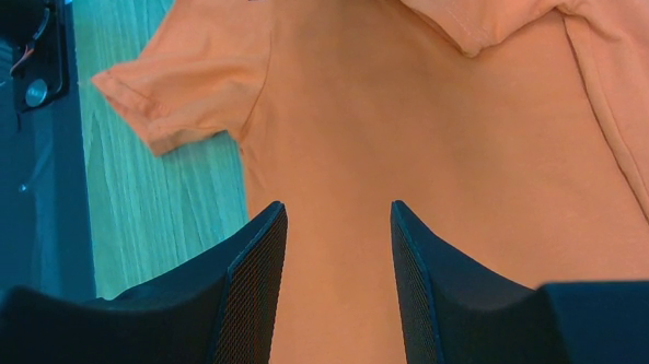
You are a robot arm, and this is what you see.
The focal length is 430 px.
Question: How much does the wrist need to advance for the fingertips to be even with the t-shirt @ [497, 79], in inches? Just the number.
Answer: 5.9

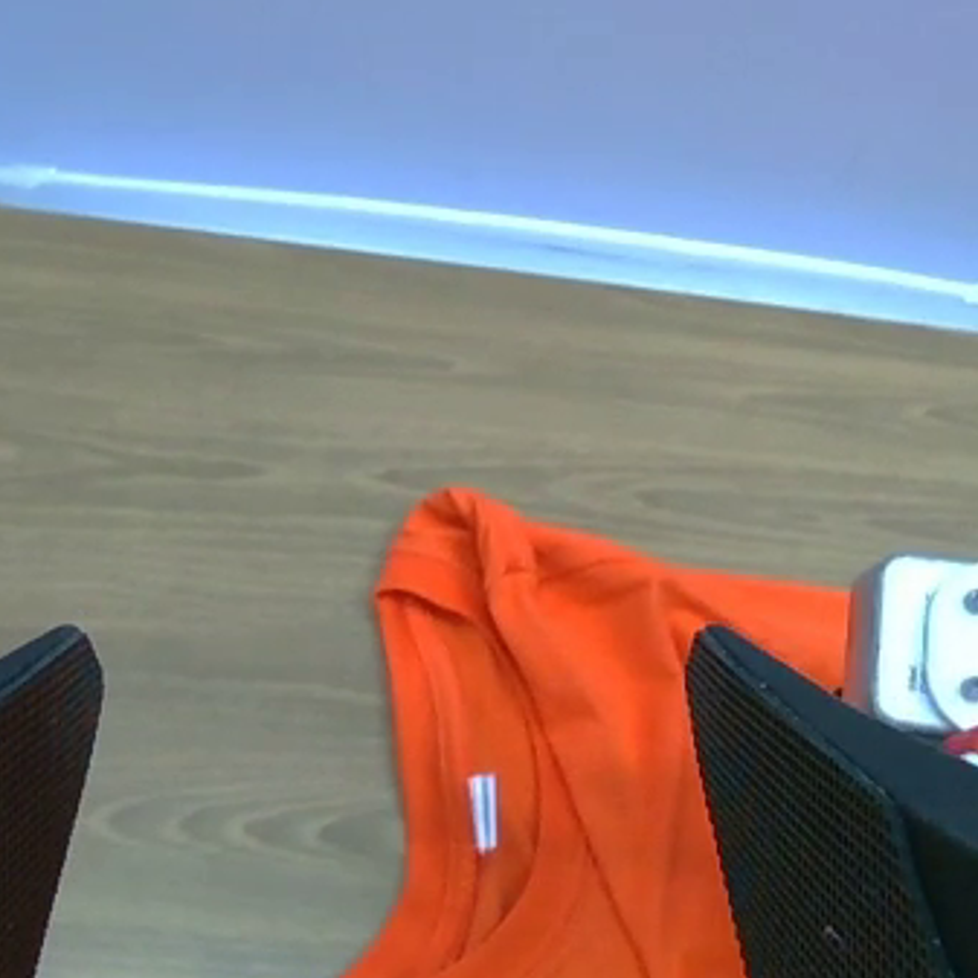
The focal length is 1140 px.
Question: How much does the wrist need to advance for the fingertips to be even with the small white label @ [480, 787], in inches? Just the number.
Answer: 3.9

